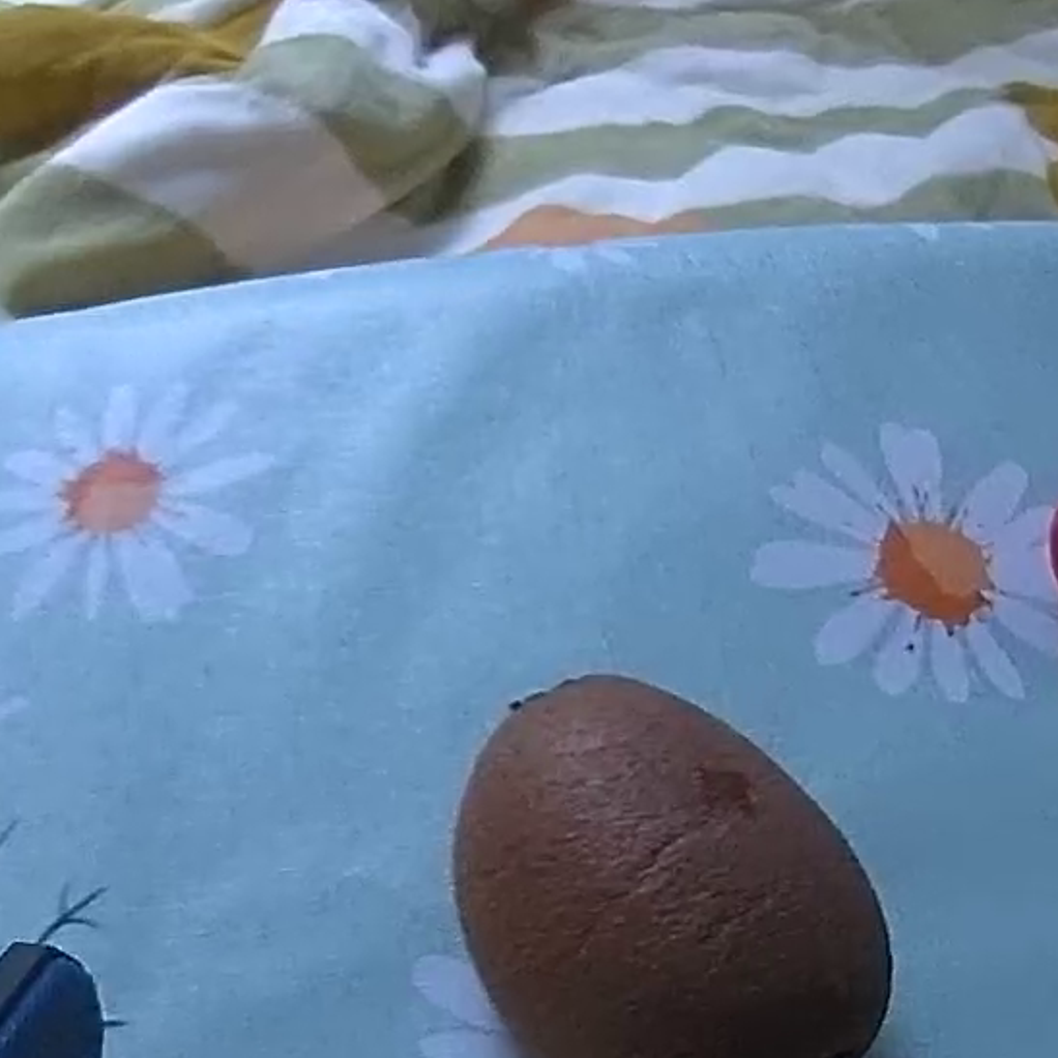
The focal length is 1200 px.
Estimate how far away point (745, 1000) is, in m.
0.13
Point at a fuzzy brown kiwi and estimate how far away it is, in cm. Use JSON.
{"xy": [670, 923], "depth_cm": 13.4}
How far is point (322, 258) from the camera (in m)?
0.48
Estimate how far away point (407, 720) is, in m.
0.18
